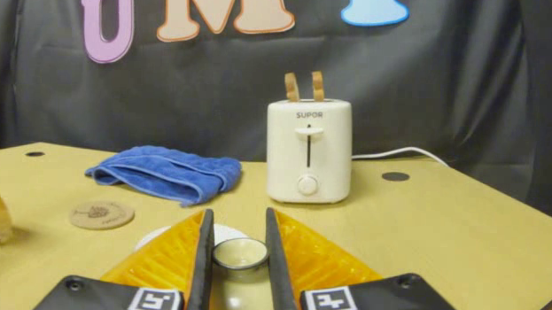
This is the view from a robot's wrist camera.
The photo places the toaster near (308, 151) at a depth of 0.443 m.
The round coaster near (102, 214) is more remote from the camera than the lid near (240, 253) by 0.236 m.
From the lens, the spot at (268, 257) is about 0.131 m away.
